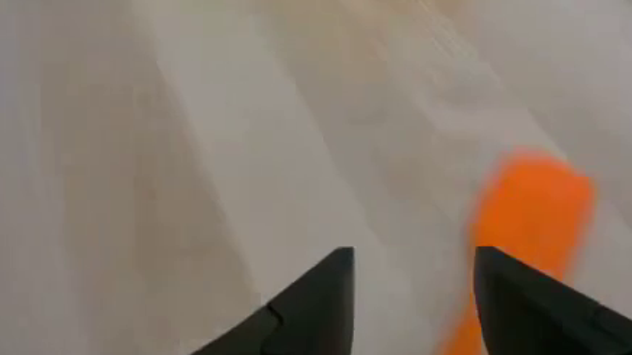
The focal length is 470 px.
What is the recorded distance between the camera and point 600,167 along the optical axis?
0.614 ft

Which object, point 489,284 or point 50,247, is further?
point 50,247

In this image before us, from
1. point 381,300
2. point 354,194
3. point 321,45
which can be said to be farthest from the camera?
point 321,45

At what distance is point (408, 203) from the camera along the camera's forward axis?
0.564 ft

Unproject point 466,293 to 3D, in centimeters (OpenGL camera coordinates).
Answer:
(5.1, -3.9, -15.2)

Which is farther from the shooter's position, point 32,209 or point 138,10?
point 138,10

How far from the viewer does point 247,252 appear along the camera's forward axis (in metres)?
0.158

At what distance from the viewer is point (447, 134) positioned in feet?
0.633

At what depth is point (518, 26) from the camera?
0.240 metres

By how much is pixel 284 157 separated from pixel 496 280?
0.109 m

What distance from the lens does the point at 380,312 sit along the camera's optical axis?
0.148 meters

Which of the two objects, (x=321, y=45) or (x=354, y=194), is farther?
(x=321, y=45)

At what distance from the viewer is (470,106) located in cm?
20.4

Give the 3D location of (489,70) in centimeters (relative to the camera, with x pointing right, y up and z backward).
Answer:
(8.4, 5.2, -21.8)

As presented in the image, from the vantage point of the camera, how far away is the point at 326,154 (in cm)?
18.3

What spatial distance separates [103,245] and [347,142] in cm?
9.3

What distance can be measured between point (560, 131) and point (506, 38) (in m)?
0.063

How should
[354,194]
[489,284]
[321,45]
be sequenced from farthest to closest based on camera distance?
1. [321,45]
2. [354,194]
3. [489,284]

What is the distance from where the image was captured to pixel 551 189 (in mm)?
179

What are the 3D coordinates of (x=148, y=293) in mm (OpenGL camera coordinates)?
(-51, -36, -149)

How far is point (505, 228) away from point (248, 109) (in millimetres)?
111

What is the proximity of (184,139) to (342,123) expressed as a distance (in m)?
0.062

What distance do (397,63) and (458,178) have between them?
0.223 ft
